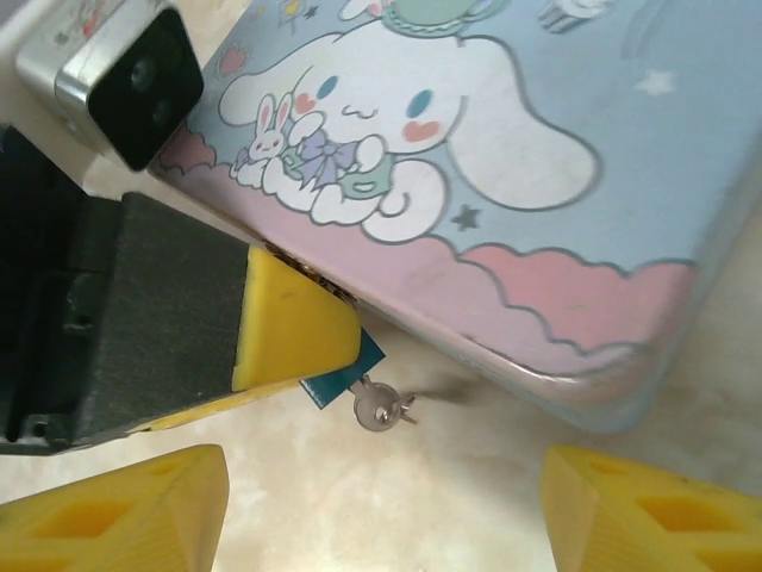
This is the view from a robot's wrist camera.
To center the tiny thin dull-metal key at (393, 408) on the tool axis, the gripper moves 0.4 centimeters to the right and 3.6 centimeters down.
